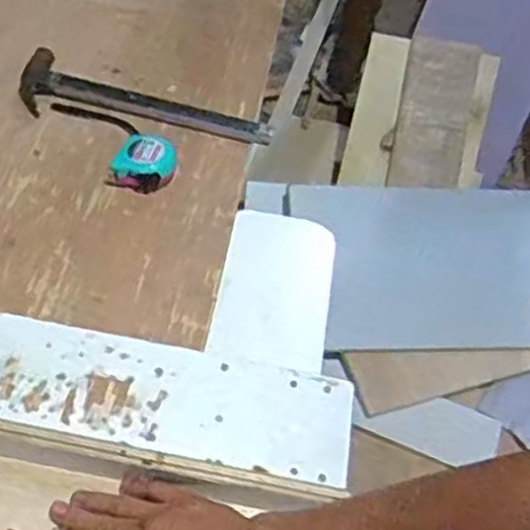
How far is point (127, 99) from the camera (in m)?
0.934
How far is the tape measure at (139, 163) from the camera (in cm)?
89.2
